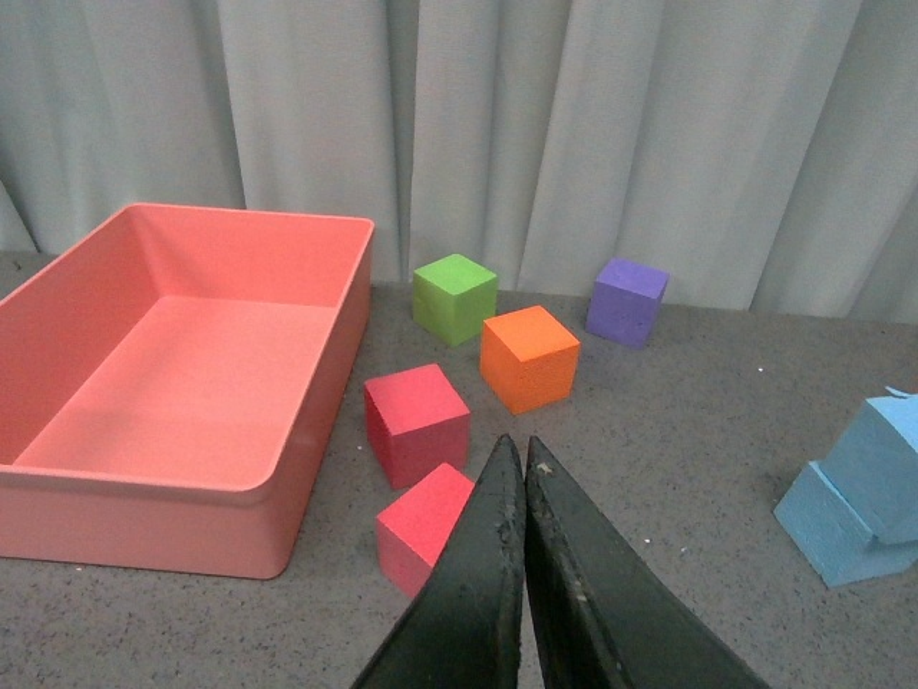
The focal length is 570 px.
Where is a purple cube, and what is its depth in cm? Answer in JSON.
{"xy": [628, 287], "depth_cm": 55.1}
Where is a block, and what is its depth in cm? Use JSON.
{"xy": [531, 352], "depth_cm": 46.4}
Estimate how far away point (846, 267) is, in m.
0.604
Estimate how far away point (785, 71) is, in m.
0.496
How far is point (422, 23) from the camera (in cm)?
49.5
